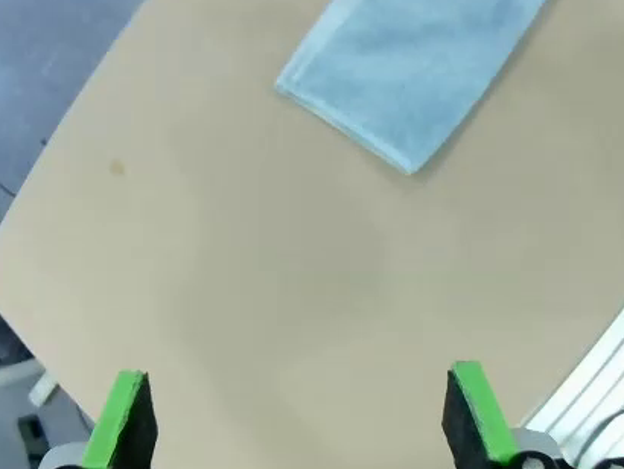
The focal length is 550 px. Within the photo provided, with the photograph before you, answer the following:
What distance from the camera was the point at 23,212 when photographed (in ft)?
2.038

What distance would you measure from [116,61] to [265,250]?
0.281 metres

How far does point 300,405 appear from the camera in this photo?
0.544 metres

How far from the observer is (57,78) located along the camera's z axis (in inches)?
63.54

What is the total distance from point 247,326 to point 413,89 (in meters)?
0.288

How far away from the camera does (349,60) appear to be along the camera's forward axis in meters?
0.526

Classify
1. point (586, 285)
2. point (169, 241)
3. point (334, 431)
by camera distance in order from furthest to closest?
point (169, 241) → point (334, 431) → point (586, 285)

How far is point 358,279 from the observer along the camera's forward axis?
530 millimetres

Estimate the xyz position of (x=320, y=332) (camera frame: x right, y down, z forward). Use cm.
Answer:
(0.8, 9.7, 53.9)

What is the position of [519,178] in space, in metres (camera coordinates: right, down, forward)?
(0.196, -0.052, 0.494)

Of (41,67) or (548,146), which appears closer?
(548,146)

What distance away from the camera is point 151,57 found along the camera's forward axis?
1.894ft

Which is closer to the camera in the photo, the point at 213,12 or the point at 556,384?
the point at 556,384

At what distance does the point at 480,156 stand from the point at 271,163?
0.669 feet

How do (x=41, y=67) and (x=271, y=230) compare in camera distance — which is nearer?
(x=271, y=230)

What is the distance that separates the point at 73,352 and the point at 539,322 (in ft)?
1.689

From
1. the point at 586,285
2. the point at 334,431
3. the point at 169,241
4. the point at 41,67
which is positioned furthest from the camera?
the point at 41,67

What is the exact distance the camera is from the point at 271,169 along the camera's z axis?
54.8 cm

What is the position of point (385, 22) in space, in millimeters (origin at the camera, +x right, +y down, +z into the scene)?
(74, -210, 517)

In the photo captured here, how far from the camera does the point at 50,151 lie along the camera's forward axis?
610 mm

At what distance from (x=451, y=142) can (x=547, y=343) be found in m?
0.213

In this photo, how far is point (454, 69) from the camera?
1.651 ft

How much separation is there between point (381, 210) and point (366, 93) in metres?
0.115
